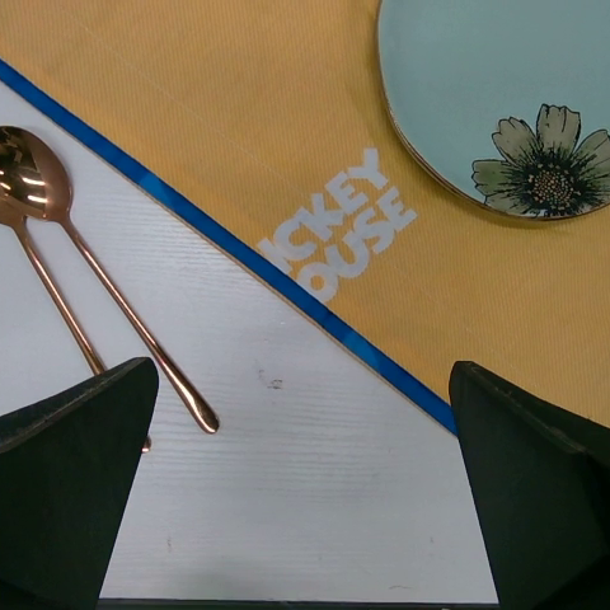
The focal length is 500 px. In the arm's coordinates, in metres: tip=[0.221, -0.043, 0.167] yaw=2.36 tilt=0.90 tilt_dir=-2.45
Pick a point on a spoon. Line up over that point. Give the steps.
Spoon: at (17, 164)
Where the gripper would land: (282, 342)
Error right in the picture ≈ -0.147 m
Error up in the picture ≈ 0.099 m
Picture right, in the arm's axes = (cos(yaw), sin(yaw)) = (cos(2.36), sin(2.36)) = (-0.710, 0.704)
Picture up, in the arm's axes = (-sin(yaw), cos(yaw)) = (-0.704, -0.710)
Move = error right × picture right + error up × picture up = -0.147 × (-0.710, 0.704) + 0.099 × (-0.704, -0.710) = (0.035, -0.174) m
New position = tip + move = (0.221, -0.043) + (0.035, -0.174) = (0.256, -0.217) m
Length of the move = √(0.035² + (-0.174)²) = 0.177 m
Lined up to begin with (within 0.02 m)? 0.177 ≥ 0.02, so no
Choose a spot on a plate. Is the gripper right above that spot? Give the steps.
Plate: at (539, 107)
Where the gripper would land: (282, 342)
Error right in the picture ≈ 0.157 m
Error up in the picture ≈ 0.146 m
Picture right, in the arm's axes = (cos(yaw), sin(yaw)) = (cos(2.36), sin(2.36)) = (-0.710, 0.704)
Picture up, in the arm's axes = (-sin(yaw), cos(yaw)) = (-0.704, -0.710)
Move = error right × picture right + error up × picture up = 0.157 × (-0.710, 0.704) + 0.146 × (-0.704, -0.710) = (-0.214, 0.007) m
New position = tip + move = (0.221, -0.043) + (-0.214, 0.007) = (0.007, -0.036) m
Length of the move = √((-0.214)² + 0.007²) = 0.214 m
Lined up (within 0.02 m)? 0.214 ≥ 0.02, so no
